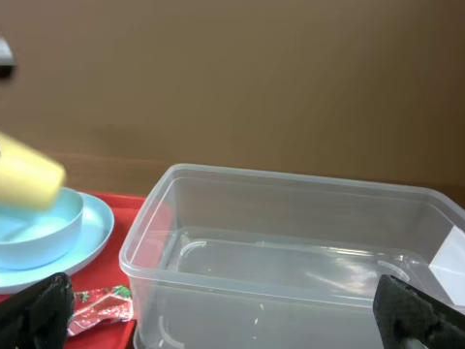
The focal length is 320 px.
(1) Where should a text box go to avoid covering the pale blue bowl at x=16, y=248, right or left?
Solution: right
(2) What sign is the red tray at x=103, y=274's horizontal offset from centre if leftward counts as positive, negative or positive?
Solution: positive
